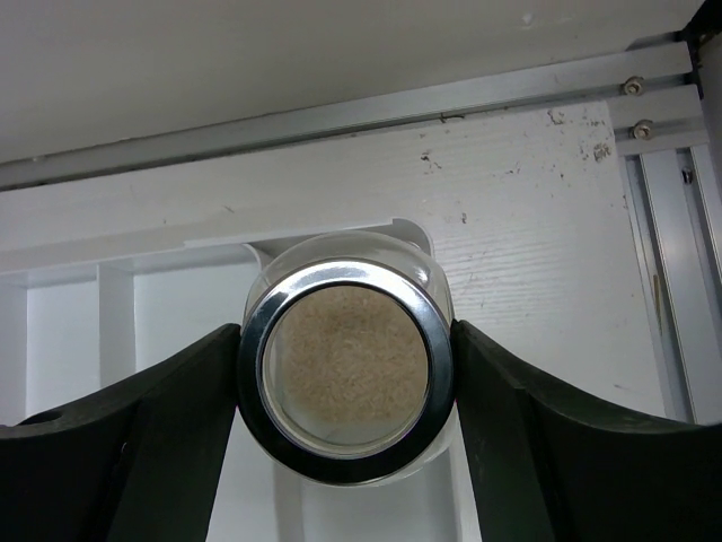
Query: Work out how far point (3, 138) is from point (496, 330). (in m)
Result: I'd say 0.346 metres.
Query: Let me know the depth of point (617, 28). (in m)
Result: About 0.256 metres from the camera.
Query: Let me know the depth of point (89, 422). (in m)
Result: It's 0.070 metres away.
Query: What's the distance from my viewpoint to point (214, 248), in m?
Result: Maybe 0.252 metres.
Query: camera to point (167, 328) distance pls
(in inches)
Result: Point (167, 328) sits about 11.0 inches away.
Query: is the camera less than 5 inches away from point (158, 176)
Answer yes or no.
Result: No
